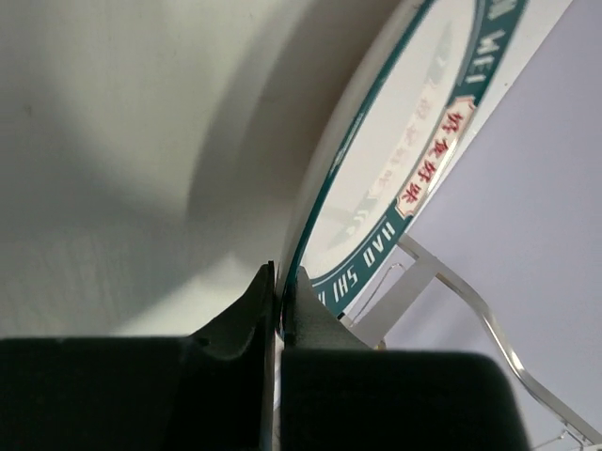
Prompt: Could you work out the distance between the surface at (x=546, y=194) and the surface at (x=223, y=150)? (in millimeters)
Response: 502

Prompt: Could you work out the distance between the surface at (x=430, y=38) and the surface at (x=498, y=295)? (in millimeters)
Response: 527

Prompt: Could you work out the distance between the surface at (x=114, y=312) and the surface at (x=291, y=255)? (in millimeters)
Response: 67

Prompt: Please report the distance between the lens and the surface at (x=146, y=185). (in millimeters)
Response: 99

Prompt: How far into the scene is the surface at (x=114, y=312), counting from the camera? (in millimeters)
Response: 127

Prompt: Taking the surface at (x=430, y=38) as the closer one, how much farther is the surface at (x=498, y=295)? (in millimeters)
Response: 419

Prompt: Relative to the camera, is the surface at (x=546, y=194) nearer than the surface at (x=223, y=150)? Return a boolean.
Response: False

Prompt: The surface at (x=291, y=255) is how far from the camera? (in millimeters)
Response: 114

